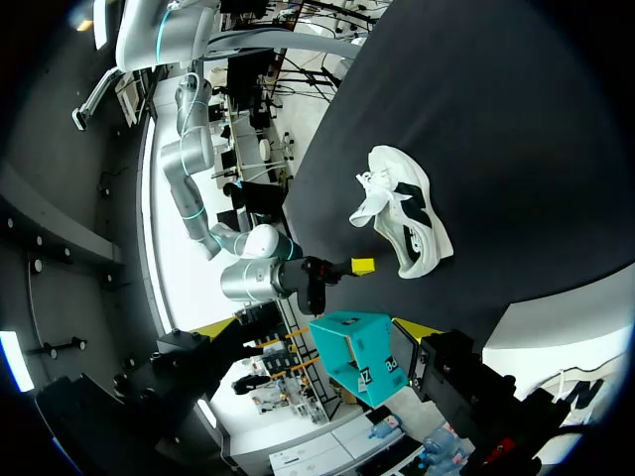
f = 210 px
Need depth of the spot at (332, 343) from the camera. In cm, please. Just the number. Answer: 91.1
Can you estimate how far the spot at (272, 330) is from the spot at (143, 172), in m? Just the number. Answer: 3.509
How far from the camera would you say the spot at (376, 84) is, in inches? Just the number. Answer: 15.1
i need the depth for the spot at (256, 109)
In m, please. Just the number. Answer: 2.835
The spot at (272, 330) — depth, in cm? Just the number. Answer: 269.5
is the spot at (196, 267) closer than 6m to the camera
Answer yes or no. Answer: yes
